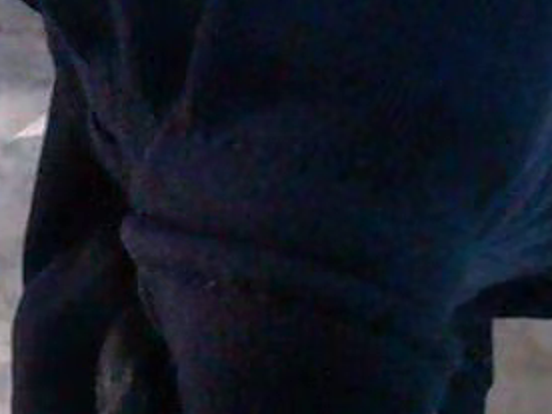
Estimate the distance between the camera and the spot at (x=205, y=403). 5.9 cm.
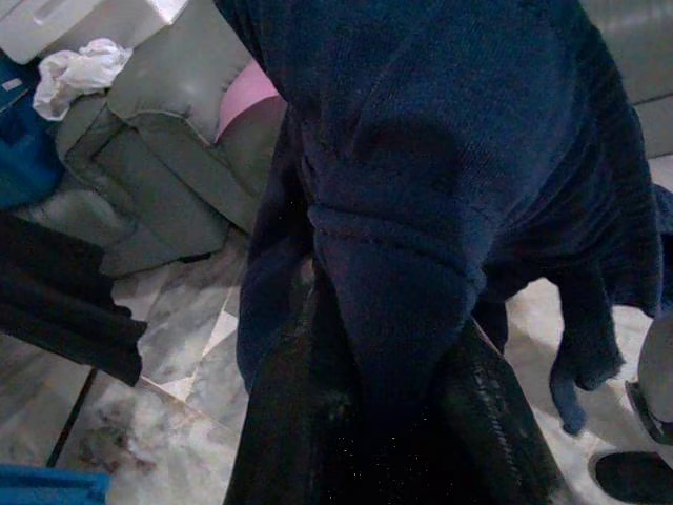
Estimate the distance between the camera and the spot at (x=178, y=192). 104.5 cm.
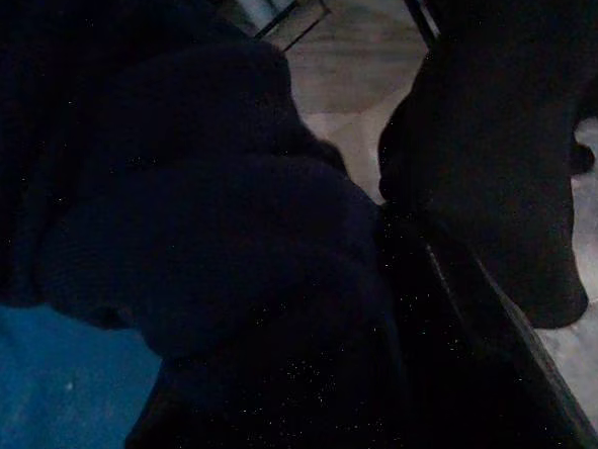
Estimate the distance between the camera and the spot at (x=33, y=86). 6.2 cm.
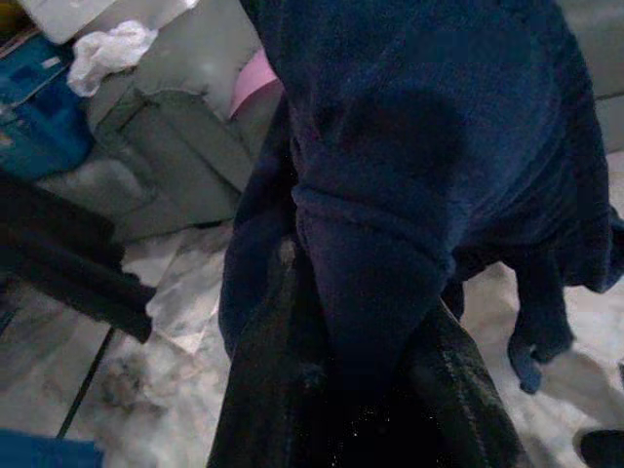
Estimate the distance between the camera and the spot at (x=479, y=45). 6.3 cm.
